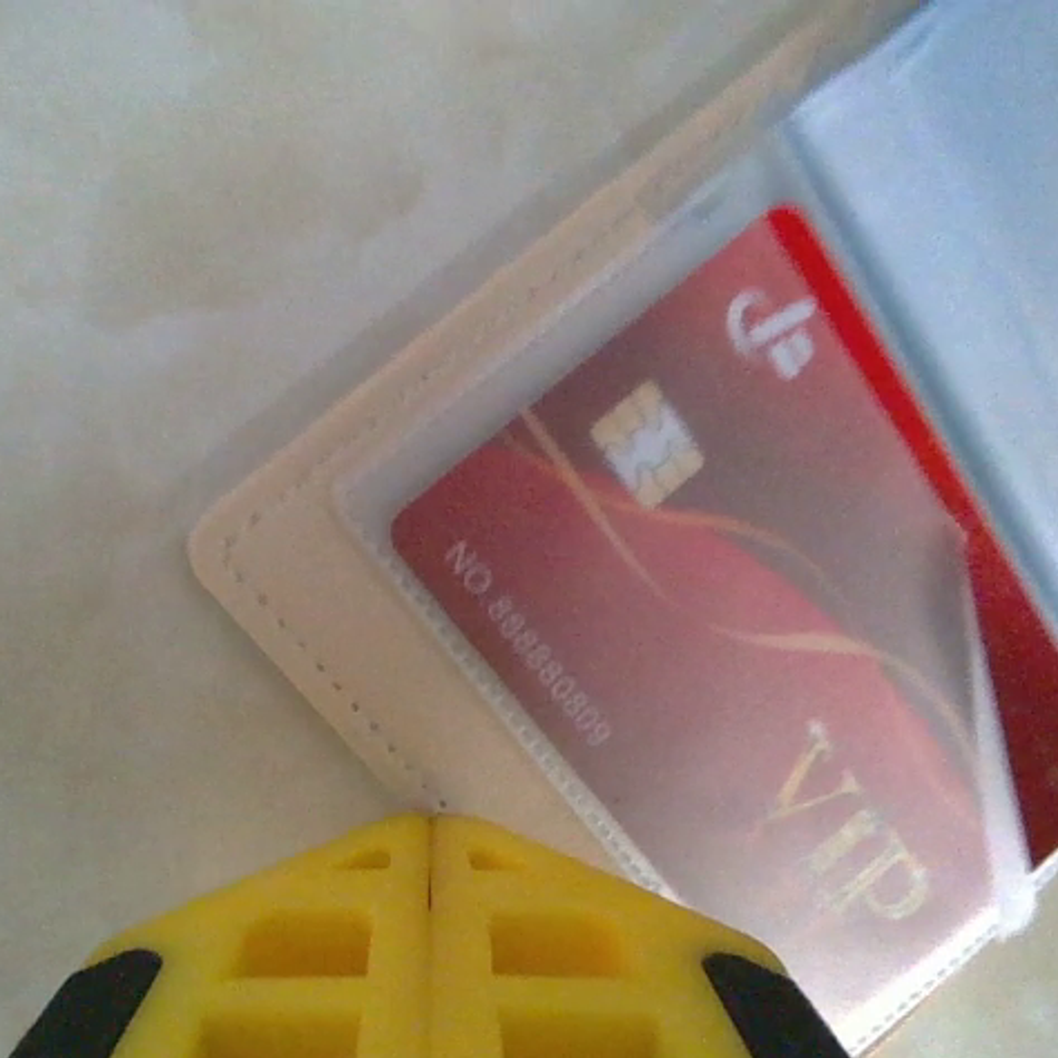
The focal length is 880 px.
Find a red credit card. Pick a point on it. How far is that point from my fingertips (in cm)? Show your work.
Where the fingertips would meet: at (430, 863), depth ≈ 9.4 cm
Red credit card: at (697, 556), depth ≈ 9.6 cm
Forward = object depth − fingertip depth = 9.6 − 9.4 = 0.2 cm
Right of the fingertips ≈ 2.9 cm
Down from the fingertips ≈ -3.3 cm
Straight-line distance = √(forward² + right² + down²) = √(0.2² + 2.9² + (-3.3)²) = 4.4 cm
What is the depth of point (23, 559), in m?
0.085
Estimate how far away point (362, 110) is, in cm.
8.6
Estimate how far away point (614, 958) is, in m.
0.069
